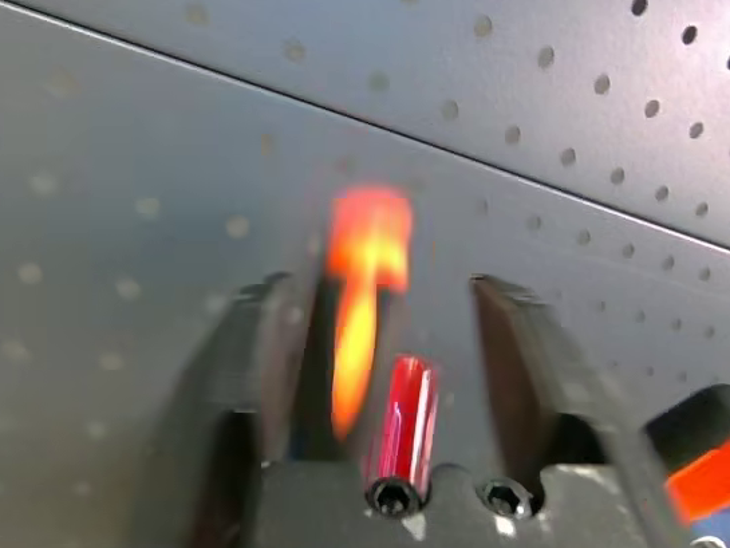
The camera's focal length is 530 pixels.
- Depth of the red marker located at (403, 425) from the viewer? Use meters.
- Approx. 0.15 m
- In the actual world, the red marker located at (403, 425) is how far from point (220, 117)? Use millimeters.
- Approx. 98 mm
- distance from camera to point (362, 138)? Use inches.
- Approx. 6 in
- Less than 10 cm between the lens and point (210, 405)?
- Yes
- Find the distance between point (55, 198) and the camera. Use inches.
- Approx. 5 in
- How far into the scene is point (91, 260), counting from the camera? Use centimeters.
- Approx. 14 cm
